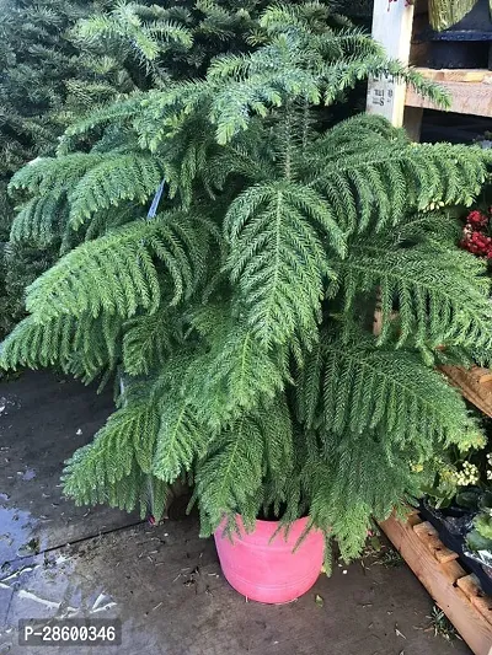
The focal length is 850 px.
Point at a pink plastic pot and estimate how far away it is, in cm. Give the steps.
Position in the image: (271, 560)
Edge pixels: (219, 558), (321, 564)
Size in the image = sqrt((321 - 219)**2 + (564 - 558)**2) = 102 px
Physical size ~ 23.0 cm
Distance = focal length * physical size / size in the image = 850 * 23.0 / 102 = 191.7 cm
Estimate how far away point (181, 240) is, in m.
1.509
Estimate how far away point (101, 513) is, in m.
2.248
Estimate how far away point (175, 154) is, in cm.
144.3
